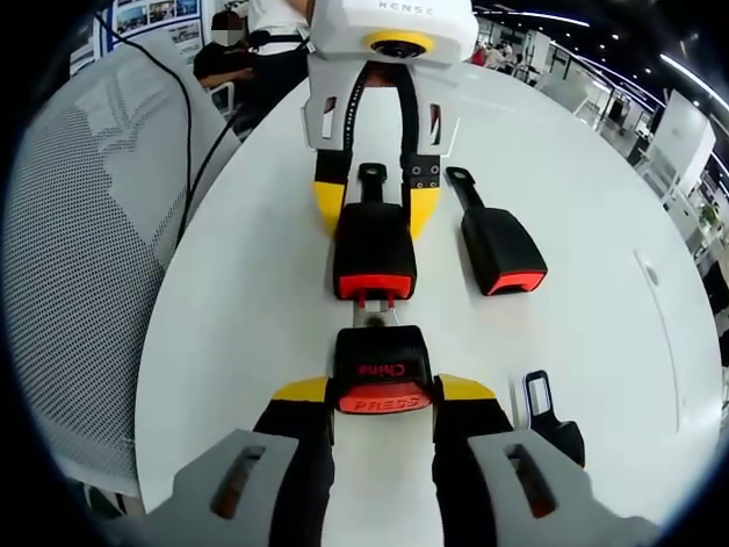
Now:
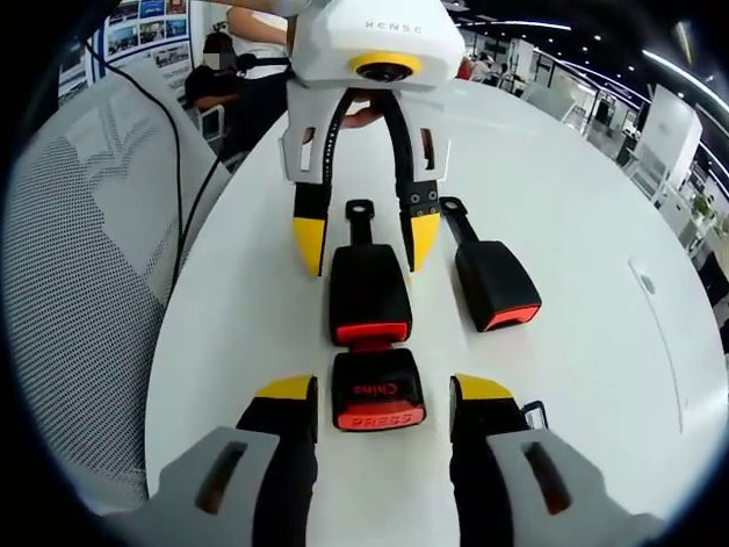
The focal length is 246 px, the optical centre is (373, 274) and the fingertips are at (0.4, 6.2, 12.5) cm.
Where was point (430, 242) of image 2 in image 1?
[430, 212]
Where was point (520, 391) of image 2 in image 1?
[521, 362]
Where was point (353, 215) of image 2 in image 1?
[365, 177]
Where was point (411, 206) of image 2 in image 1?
[412, 177]
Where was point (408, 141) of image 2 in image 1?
[416, 115]
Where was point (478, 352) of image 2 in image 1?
[482, 315]
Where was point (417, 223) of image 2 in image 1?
[416, 195]
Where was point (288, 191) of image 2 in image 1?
[308, 158]
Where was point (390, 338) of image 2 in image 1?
[394, 294]
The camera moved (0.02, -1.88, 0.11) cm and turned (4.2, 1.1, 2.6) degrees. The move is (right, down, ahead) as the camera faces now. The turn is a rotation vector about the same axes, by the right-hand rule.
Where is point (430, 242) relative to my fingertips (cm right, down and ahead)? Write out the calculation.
Same point in image 1: (430, 212)
Lens distortion: too large to triangulate
Estimated depth ≈ 17.4 cm
Right of the camera = (x - centre x) × depth / focal length = (430 - 373) × 17.4 / 246 = 4.0 cm
Down from the camera = (y - centre y) × depth / focal length = (242 - 274) × 17.4 / 246 = -2.3 cm
From the fingertips = (right, down, depth) - fingertips = (4.0, -2.3, 17.4) - (0.4, 6.2, 12.5) = (3.6, -8.5, 4.9) cm
Between the fingers? no
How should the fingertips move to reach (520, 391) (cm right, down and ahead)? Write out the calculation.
Same point in image 1: (521, 362)
Lens distortion: too large to triangulate
Estimated depth ≈ 14.0 cm
Right of the camera ≈ 10.6 cm
Down from the camera ≈ 8.5 cm
From the fingertips = (right, down, depth) - fingertips = (10.6, 8.5, 14.0) - (0.4, 6.2, 12.5) = (10.2, 2.3, 1.5) cm
Between the fingers? no
